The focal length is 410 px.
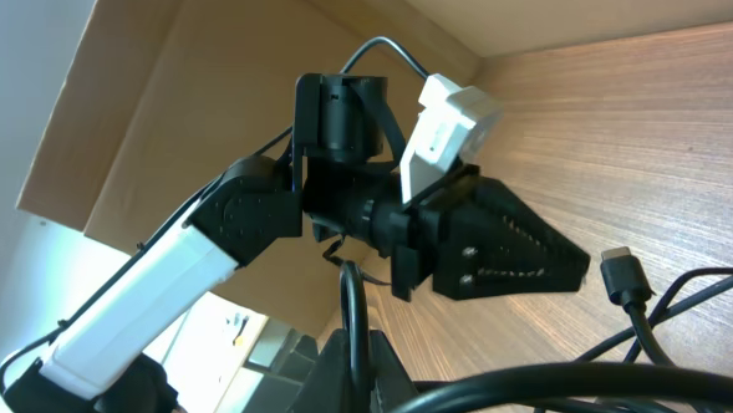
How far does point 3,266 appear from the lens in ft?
6.846

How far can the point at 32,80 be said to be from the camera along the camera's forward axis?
185.3cm

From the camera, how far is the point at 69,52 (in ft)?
6.064

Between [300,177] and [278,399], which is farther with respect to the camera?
[278,399]

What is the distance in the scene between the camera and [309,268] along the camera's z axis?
0.965 metres

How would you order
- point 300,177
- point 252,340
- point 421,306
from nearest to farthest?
1. point 300,177
2. point 421,306
3. point 252,340

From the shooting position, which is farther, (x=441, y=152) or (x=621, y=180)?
(x=621, y=180)

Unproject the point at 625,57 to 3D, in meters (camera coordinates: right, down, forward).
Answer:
(0.337, -0.194, 0.523)

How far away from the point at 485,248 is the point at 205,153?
766 mm

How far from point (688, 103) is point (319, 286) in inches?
30.89

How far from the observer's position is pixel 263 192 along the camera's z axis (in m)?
0.284

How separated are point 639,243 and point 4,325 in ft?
9.653

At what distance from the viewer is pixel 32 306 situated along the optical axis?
218.1 cm

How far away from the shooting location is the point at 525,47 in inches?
28.96

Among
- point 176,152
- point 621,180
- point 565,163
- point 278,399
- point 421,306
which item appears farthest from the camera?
point 278,399

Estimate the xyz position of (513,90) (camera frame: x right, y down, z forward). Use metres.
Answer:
(0.266, -0.211, 0.730)

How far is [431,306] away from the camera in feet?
2.175

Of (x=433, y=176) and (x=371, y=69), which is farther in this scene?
(x=371, y=69)

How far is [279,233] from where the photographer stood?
0.966 feet

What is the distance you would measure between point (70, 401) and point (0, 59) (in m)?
2.238

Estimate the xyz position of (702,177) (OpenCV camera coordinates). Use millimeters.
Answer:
(311, -27, 373)

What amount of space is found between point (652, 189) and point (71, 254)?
256.9 cm

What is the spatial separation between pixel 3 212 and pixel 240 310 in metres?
1.300
